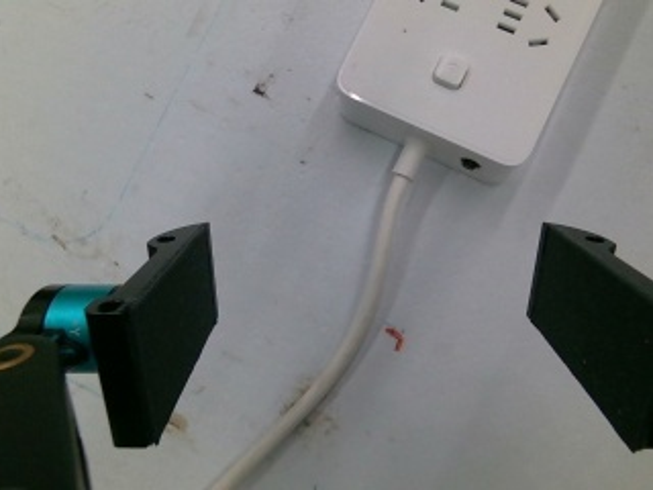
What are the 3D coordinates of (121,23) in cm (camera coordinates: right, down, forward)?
(-10.8, -11.7, 23.5)

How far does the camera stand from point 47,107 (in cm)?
23.3

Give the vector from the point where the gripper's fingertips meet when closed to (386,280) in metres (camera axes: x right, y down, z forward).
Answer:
(0.016, 0.009, 0.090)

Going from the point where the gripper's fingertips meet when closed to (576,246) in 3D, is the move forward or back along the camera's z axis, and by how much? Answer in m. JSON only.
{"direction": "back", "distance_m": 0.021}

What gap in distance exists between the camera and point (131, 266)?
0.217 meters

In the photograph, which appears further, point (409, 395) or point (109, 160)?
point (109, 160)

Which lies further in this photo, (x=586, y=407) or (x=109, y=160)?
(x=109, y=160)

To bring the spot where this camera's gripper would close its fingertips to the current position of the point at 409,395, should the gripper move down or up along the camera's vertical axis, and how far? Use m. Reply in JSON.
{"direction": "down", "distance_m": 0.059}

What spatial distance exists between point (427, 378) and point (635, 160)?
0.451 ft

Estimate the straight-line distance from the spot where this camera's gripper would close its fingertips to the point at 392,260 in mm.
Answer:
93

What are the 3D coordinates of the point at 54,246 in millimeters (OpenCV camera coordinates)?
(-136, 1, 223)

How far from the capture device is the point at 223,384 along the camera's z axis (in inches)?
8.12

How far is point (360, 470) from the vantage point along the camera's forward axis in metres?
0.195

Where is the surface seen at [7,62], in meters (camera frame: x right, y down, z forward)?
(-0.171, -0.098, 0.239)

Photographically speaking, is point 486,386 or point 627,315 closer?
point 627,315

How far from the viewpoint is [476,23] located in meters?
0.183

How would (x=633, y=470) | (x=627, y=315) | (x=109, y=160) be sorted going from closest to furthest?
(x=627, y=315) < (x=633, y=470) < (x=109, y=160)

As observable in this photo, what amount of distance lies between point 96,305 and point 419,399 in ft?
0.517

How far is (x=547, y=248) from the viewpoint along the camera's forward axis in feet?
0.355

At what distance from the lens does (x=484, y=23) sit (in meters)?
0.183

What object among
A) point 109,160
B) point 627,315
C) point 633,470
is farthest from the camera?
point 109,160

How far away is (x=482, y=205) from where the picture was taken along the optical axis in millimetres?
203

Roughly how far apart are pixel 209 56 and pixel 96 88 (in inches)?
2.42

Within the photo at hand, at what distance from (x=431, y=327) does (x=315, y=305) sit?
0.177 feet

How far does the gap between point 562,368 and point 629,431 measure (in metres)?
0.127

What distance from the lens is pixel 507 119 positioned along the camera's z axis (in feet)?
0.580

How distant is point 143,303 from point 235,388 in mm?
144
